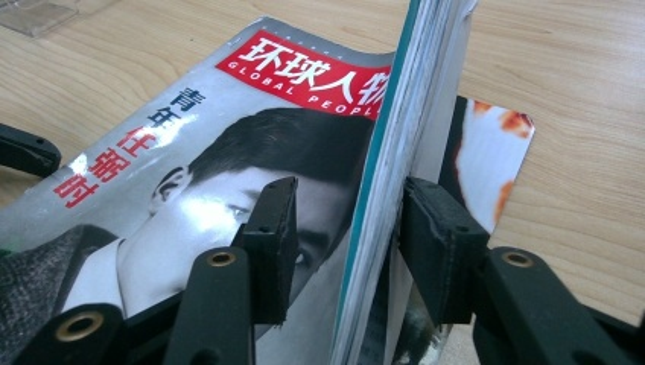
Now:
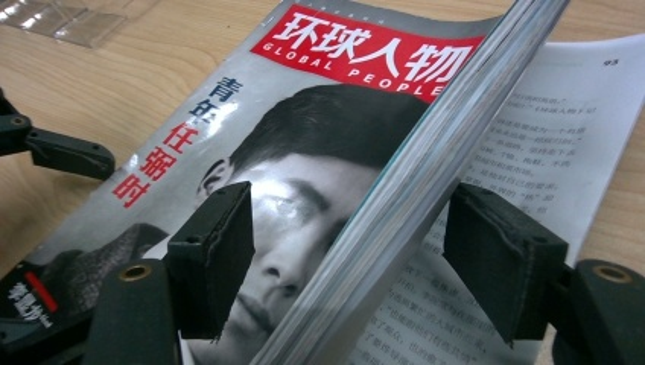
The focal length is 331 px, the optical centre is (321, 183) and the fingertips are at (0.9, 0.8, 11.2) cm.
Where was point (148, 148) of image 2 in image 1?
[99, 148]
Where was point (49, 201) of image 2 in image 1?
out of view
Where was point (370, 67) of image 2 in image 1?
[328, 95]
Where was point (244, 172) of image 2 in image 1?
[203, 181]
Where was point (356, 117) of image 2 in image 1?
[313, 139]
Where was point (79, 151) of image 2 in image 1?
[21, 143]
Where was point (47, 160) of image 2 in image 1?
out of view
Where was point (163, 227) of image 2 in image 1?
[112, 229]
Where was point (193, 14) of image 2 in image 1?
[154, 21]
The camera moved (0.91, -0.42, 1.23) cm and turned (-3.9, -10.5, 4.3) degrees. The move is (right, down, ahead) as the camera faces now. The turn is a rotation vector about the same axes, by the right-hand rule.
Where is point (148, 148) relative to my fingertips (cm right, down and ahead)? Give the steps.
Match in image 1: (99, 148)
Lens distortion: small
With the camera's turn undone = (99, 148) rotated by (3.9, 10.5, -4.3) degrees = (174, 143)
Disparity in x = 174 − 148 = 26 px
Pixels from centre = 174 − 321 = -147 px
Depth = (focal length × move right − pixels from centre × move ahead) / disparity = (331 × 0.91 − (-147) × 1.23) / 26 = (301.21 − (-180.81)) / 26 = 482.02 / 26 = 18.5 cm
Right of the camera = (x − centre x) × depth / focal length = (148 − 321) × 18.5 / 331 = -9.7 cm
Down from the camera = (y − centre y) × depth / focal length = (148 − 183) × 18.5 / 331 = -2.0 cm
From the fingertips = (right, down, depth) − fingertips = (-9.7, -2.0, 18.5) − (0.9, 0.8, 11.2) = (-10.6, -2.8, 7.3) cm
Between the fingers? no
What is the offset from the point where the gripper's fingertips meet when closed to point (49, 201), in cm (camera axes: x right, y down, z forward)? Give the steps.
Match in image 1: out of view, so can't triangulate
Estimated depth ≈ 20.0 cm
Right of the camera ≈ -16.6 cm
Down from the camera ≈ 1.1 cm
From the fingertips = (right, down, depth) − fingertips = (-16.6, 1.1, 20.0) − (0.9, 0.8, 11.2) = (-17.5, 0.3, 8.8) cm
Between the fingers? no
